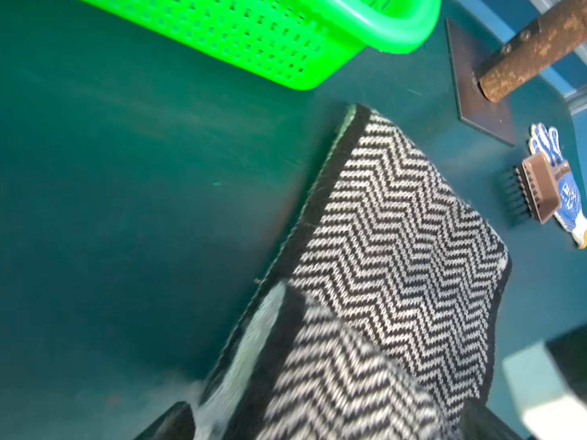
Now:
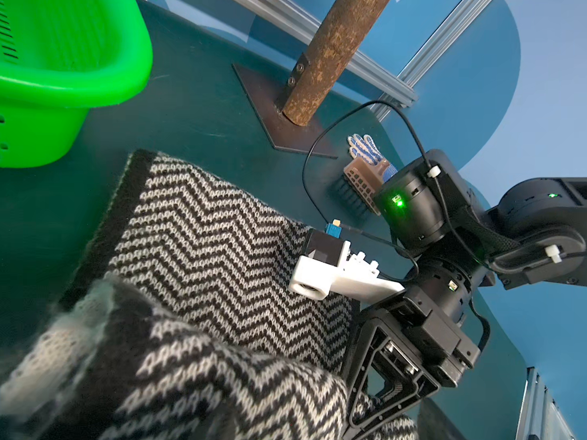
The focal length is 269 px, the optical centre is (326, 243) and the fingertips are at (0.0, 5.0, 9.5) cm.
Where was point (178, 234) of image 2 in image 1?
[371, 193]
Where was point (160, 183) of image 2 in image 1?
[369, 142]
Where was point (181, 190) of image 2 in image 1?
[382, 152]
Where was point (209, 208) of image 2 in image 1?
[399, 175]
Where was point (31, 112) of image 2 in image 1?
[338, 45]
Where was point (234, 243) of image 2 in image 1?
[409, 213]
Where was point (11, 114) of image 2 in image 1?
[326, 45]
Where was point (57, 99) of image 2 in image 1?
[371, 38]
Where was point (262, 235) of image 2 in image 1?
[433, 212]
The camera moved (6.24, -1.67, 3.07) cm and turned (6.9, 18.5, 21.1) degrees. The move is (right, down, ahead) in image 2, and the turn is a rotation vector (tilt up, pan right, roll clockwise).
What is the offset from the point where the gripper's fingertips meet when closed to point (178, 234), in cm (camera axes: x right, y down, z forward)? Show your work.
Match in image 1: (371, 193)
Lens distortion: small
Corrected for the turn = (371, 193) rotated by (-6.9, -18.5, -21.1) degrees = (270, 228)
Disparity in x = 270 − 178 = 92 px
Pixels from centre = 270 − 326 = -56 px
Depth = (focal length × move right − pixels from centre × move ahead) / disparity = (269 × 6.24 − (-56) × 3.07) / 92 = (1678.56 − (-171.92)) / 92 = 1850.48 / 92 = 20.1 cm
Right of the camera = (x − centre x) × depth / focal length = (178 − 326) × 20.1 / 269 = -11.1 cm
Down from the camera = (y − centre y) × depth / focal length = (234 − 243) × 20.1 / 269 = -0.7 cm
From the fingertips = (right, down, depth) − fingertips = (-11.1, -0.7, 20.1) − (0.0, 5.0, 9.5) = (-11.1, -5.7, 10.6) cm
Between the fingers? no
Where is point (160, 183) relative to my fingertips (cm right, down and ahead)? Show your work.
Match in image 1: (369, 142)
Lens distortion: small
Corrected for the turn = (369, 142) rotated by (-6.9, -18.5, -21.1) degrees = (250, 183)
Disparity in x = 250 − 160 = 90 px
Pixels from centre = 250 − 326 = -76 px
Depth = (focal length × move right − pixels from centre × move ahead) / disparity = (269 × 6.24 − (-76) × 3.07) / 90 = (1678.56 − (-233.32)) / 90 = 1911.88 / 90 = 21.2 cm
Right of the camera ≈ -13.2 cm
Down from the camera ≈ -4.5 cm
From the fingertips = (right, down, depth) − fingertips = (-13.2, -4.5, 21.2) − (0.0, 5.0, 9.5) = (-13.2, -9.5, 11.7) cm
Between the fingers? no
